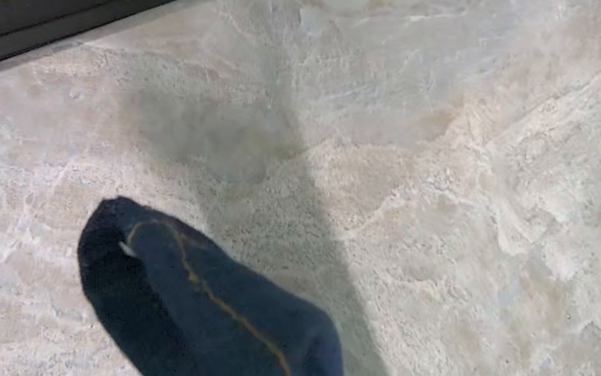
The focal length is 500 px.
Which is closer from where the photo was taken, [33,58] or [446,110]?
[33,58]

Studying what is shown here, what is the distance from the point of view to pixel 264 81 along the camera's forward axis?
0.819 feet

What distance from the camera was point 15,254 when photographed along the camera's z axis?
0.203m

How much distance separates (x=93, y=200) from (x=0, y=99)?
0.182 ft

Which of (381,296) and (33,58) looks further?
(381,296)

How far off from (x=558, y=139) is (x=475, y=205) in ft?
0.267

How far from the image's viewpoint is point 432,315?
310 mm

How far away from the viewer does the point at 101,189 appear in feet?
0.712

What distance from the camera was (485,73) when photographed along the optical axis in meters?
0.318

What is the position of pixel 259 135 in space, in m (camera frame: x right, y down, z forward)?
(-0.022, -0.025, 0.251)

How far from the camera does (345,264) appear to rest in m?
0.280

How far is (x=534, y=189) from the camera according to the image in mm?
343

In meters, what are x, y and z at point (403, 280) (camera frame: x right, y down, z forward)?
(0.055, 0.047, 0.298)

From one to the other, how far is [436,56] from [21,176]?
0.231 meters

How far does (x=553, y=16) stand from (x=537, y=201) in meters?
0.115

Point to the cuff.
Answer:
(199, 317)

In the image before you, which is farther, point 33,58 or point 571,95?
point 571,95

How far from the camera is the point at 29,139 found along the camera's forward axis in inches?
7.93
